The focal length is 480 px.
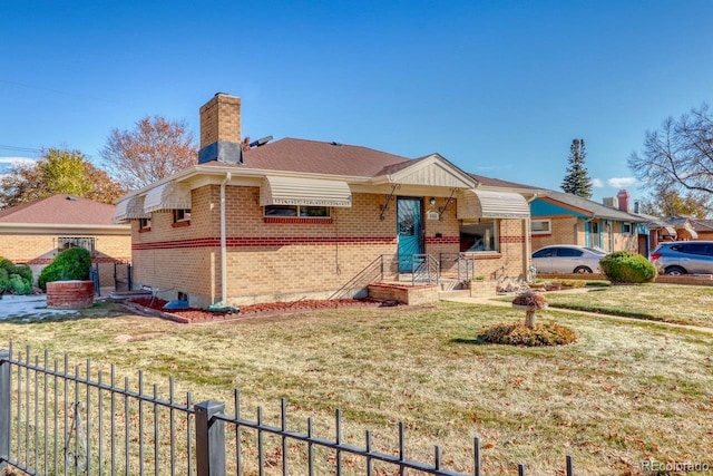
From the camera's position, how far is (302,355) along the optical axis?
24.6ft

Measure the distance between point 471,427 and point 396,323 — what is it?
5.68 m

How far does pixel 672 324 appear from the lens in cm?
986

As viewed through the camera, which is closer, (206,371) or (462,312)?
(206,371)

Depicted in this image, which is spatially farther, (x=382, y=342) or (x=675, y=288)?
(x=675, y=288)

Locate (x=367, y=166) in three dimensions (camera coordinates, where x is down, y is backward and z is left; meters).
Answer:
(-2.34, -15.59, -0.35)

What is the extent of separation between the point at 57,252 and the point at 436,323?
20.8 meters

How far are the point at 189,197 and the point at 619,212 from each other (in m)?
30.4

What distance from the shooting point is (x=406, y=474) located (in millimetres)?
3697

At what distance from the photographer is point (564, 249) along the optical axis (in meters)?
23.6

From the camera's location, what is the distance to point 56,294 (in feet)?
46.3

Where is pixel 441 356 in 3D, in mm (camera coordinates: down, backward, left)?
(1774, -7137, -1280)

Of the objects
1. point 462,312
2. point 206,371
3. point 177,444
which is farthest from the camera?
point 462,312

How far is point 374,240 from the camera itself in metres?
14.8

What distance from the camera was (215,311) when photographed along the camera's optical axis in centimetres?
1202

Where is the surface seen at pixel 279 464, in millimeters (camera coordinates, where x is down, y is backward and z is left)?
(1845, -3875, 632)

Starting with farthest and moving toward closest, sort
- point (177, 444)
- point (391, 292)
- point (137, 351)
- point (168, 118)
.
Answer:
point (168, 118), point (391, 292), point (137, 351), point (177, 444)

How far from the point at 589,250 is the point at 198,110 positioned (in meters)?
19.0

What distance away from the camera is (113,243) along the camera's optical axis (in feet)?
80.8

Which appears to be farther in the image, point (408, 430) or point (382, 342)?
point (382, 342)

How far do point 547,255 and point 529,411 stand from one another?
68.3 feet

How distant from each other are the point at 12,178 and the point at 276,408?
43101 mm

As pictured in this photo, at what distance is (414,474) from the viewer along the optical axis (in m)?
3.64
